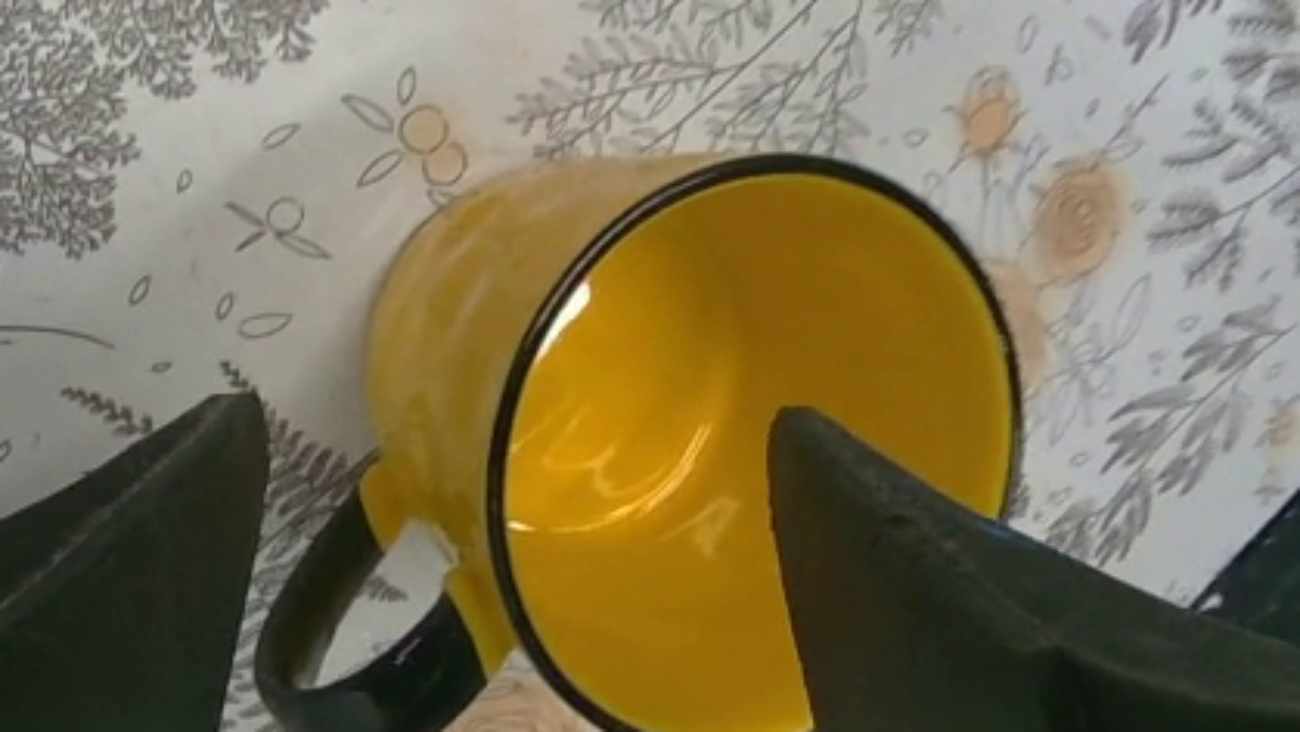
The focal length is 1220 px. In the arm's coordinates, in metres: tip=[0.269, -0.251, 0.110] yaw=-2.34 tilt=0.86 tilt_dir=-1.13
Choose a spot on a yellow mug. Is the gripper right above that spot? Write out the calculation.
Yellow mug: at (594, 333)
Going straight down, the gripper lands at: (476, 408)
Gap right in the picture: about 0.049 m
Gap up in the picture: about -0.001 m
Picture right, in the arm's axes = (cos(yaw), sin(yaw)) = (cos(-2.34), sin(-2.34)) = (-0.696, -0.718)
Picture up, in the arm's axes = (-sin(yaw), cos(yaw)) = (0.718, -0.696)
Move = gap right * picture right + gap up * picture up = 0.049 * (-0.696, -0.718) + (-0.001) * (0.718, -0.696) = (-0.035, -0.034) m
New position = tip + move = (0.269, -0.251) + (-0.035, -0.034) = (0.234, -0.285) m
Length of the move = sqrt((-0.035)^2 + (-0.034)^2) = 0.049 m
Lined up (within 0.02 m)? 0.049 >= 0.02, so no
